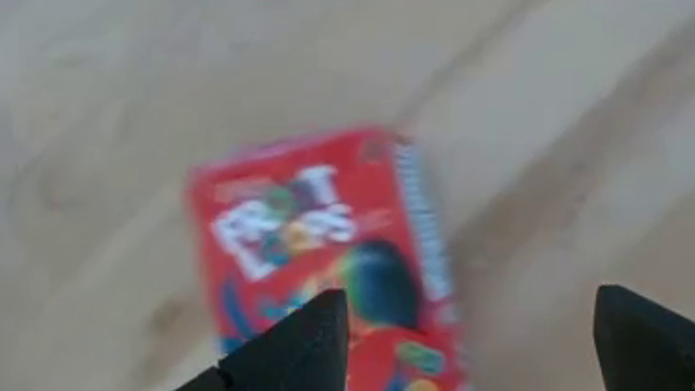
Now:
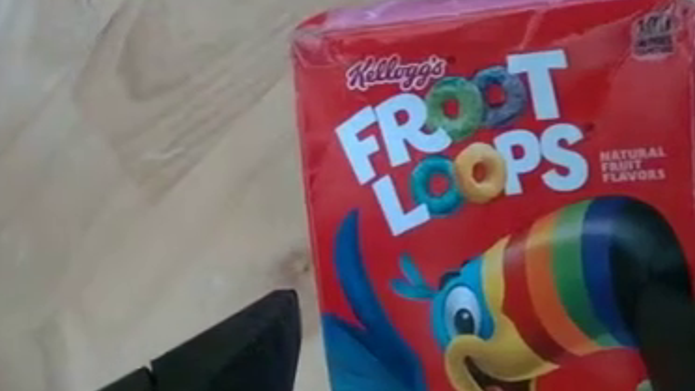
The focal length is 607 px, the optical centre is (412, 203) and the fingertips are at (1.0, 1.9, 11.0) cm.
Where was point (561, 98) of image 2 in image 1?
[334, 190]
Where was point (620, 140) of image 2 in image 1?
[367, 208]
